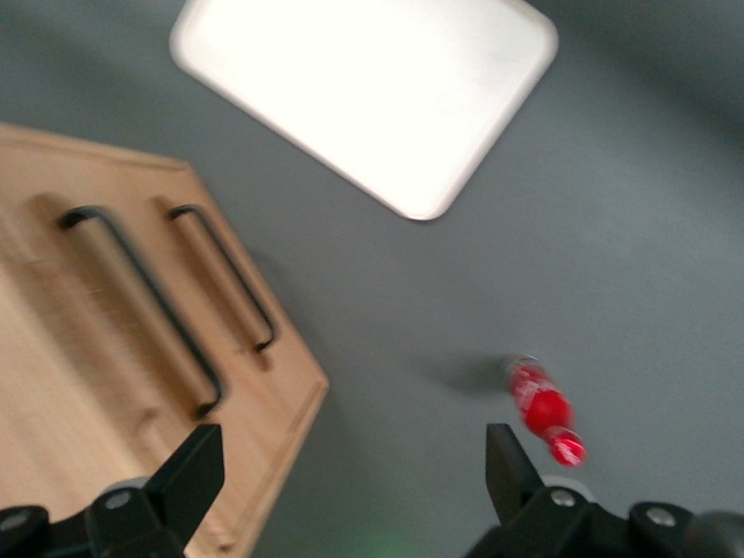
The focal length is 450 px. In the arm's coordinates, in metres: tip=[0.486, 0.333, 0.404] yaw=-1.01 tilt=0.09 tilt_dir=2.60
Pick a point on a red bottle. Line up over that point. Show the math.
Red bottle: at (546, 412)
Going straight down, the gripper lands at: (396, 265)
Offset right in the picture ≈ 0.161 m
Offset up in the picture ≈ -0.140 m
Picture right, in the arm's axes = (cos(yaw), sin(yaw)) = (cos(-1.01), sin(-1.01)) = (0.532, -0.847)
Picture up, in the arm's axes = (-sin(yaw), cos(yaw)) = (0.847, 0.532)
Move = offset right × picture right + offset up × picture up = 0.161 × (0.532, -0.847) + (-0.140) × (0.847, 0.532) = (-0.033, -0.211) m
Target = tip + move = (0.486, 0.333) + (-0.033, -0.211) = (0.453, 0.122) m
Distance to move = √((-0.033)² + (-0.211)²) = 0.214 m
Lined up before the move (within 0.02 m)? 0.214 ≥ 0.02, so no
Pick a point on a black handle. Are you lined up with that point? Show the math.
Black handle: at (86, 212)
Going straight down, the gripper lands at: (396, 265)
Offset right in the picture ≈ -0.200 m
Offset up in the picture ≈ 0.077 m
Picture right, in the arm's axes = (cos(yaw), sin(yaw)) = (cos(-1.01), sin(-1.01)) = (0.532, -0.847)
Picture up, in the arm's axes = (-sin(yaw), cos(yaw)) = (0.847, 0.532)
Move = offset right × picture right + offset up × picture up = -0.200 × (0.532, -0.847) + 0.077 × (0.847, 0.532) = (-0.041, 0.210) m
Target = tip + move = (0.486, 0.333) + (-0.041, 0.210) = (0.445, 0.543) m
Distance to move = √((-0.041)² + 0.210²) = 0.214 m
Lined up (within 0.02 m)? 0.214 ≥ 0.02, so no
